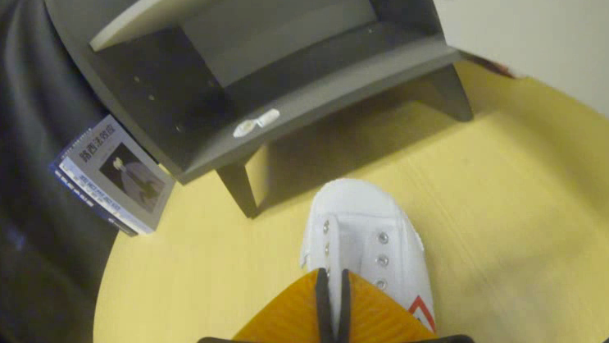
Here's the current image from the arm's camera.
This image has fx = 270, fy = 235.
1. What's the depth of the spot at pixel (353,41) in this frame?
Estimated at 348 mm.
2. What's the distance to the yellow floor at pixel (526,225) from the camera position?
Looks like 164 mm.
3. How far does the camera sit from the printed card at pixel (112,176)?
445 mm from the camera.
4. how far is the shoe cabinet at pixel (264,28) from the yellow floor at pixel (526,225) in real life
About 491 mm.
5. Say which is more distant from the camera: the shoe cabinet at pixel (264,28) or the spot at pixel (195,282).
It would be the shoe cabinet at pixel (264,28).
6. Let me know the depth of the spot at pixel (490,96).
Roughly 293 mm.
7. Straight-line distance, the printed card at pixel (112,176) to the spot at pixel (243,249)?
~350 mm
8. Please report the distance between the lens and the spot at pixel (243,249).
Maybe 326 mm.
